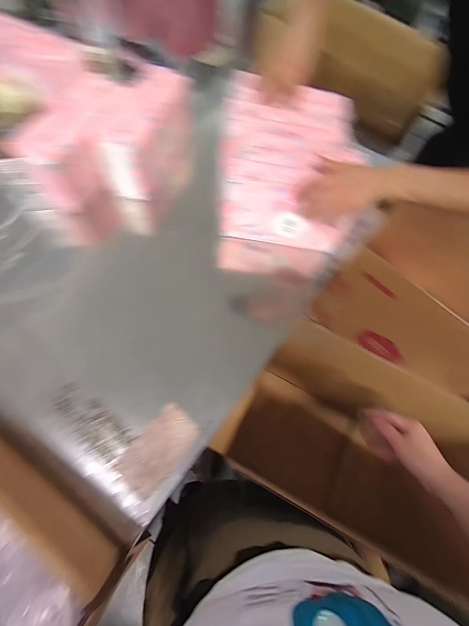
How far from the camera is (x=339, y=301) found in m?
0.789

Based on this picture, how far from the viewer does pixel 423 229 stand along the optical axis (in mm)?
770

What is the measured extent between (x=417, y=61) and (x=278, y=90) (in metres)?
0.455

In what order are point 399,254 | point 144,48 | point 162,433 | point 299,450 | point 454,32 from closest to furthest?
1. point 162,433
2. point 454,32
3. point 299,450
4. point 399,254
5. point 144,48

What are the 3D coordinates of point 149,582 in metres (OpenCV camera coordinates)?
(-0.134, 0.428, 0.438)

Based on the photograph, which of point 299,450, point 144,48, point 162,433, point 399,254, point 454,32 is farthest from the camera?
point 144,48

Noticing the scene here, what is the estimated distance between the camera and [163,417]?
46.4 centimetres

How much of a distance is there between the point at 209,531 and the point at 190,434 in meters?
0.150

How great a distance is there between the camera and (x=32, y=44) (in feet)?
1.769

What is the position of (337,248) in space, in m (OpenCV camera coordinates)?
(0.232, -0.145, 0.618)

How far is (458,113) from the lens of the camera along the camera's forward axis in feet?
1.897

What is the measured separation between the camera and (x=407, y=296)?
1.891ft

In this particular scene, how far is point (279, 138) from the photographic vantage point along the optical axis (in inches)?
22.28

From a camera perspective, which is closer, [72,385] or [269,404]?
[72,385]

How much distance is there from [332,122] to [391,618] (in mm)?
751

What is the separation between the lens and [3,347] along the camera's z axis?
0.488 m

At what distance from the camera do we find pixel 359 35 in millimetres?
806

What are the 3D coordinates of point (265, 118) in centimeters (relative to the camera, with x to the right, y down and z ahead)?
(6.5, -40.5, 57.3)

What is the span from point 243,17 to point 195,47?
510 millimetres

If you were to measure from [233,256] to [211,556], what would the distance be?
0.609 metres

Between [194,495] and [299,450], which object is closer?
[194,495]

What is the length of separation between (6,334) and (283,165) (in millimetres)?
601

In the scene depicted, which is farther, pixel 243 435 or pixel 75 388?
pixel 243 435
